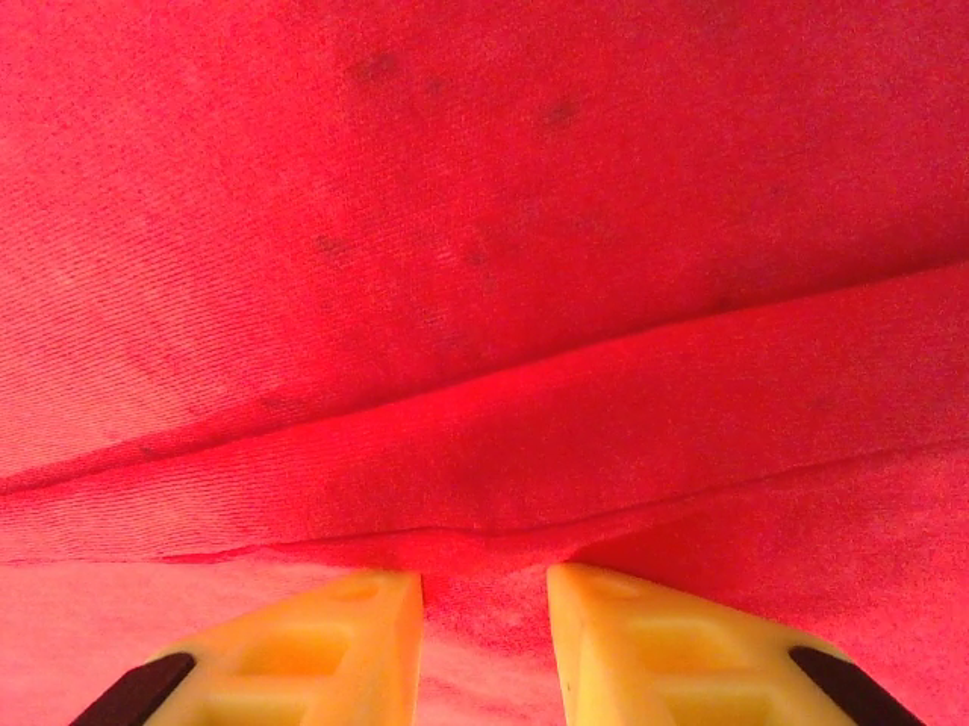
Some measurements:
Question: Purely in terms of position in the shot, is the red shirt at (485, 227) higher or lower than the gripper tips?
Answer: higher

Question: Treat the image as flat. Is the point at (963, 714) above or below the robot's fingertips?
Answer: below

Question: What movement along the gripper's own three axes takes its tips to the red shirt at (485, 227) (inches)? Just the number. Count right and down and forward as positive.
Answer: [0, -2, 0]

